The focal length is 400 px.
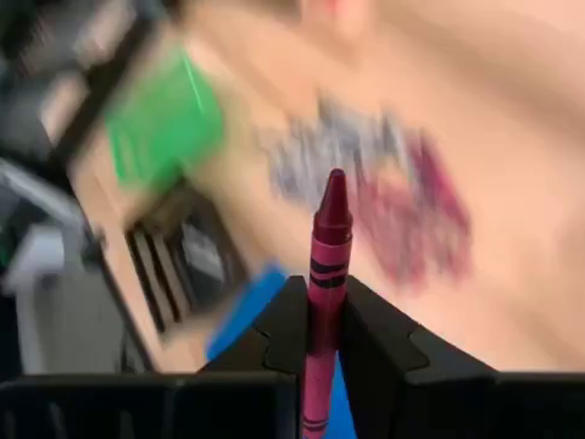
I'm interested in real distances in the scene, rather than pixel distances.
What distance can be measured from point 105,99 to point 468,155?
1.814ft

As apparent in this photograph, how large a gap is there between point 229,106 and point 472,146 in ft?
0.931

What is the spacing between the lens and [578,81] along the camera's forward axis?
29.0cm

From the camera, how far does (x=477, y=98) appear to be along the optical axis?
1.070 ft

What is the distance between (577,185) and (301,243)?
227 mm

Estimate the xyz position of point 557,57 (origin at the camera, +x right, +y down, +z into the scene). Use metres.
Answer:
(0.201, -0.122, 0.300)

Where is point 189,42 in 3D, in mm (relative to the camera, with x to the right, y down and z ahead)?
(-143, -246, 546)

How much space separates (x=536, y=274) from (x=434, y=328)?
0.273 ft

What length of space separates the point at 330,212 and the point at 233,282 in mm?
354

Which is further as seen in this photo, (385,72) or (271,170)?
(271,170)

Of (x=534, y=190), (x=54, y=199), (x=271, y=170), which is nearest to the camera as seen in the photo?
(x=534, y=190)

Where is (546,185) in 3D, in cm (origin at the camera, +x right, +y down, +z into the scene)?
(18.5, -2.4, 28.9)

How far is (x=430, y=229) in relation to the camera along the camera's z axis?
1.053 ft

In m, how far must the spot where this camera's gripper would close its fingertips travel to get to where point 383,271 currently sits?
0.241

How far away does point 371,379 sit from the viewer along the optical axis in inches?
3.00

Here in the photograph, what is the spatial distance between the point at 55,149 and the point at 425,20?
610 millimetres

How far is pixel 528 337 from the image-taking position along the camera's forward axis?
0.277 meters

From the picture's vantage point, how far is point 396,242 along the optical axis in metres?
0.332

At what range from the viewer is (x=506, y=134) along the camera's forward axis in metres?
0.309

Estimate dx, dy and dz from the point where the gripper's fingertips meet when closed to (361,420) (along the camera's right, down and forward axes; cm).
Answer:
(0.5, 2.2, -2.7)

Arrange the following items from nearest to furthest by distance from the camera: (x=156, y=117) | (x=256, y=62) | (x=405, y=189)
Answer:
1. (x=405, y=189)
2. (x=256, y=62)
3. (x=156, y=117)

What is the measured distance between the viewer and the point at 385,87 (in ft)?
1.222

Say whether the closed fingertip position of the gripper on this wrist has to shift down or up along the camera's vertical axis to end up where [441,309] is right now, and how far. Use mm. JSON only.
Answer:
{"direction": "down", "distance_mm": 51}

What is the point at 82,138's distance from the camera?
0.636m

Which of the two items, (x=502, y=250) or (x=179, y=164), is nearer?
(x=502, y=250)

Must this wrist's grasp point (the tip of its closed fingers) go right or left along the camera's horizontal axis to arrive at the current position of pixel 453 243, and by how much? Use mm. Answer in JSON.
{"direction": "right", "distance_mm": 118}

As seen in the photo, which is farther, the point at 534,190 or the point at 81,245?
the point at 81,245
